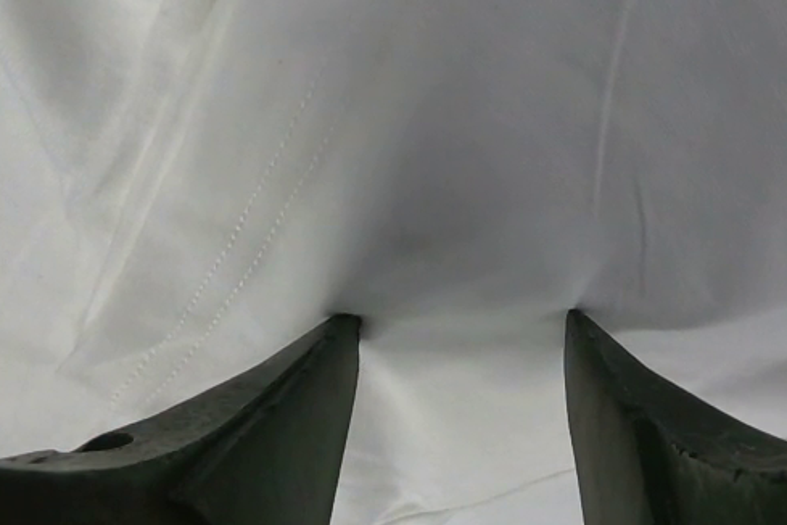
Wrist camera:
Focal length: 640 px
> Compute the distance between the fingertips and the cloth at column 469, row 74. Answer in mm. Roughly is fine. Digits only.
62
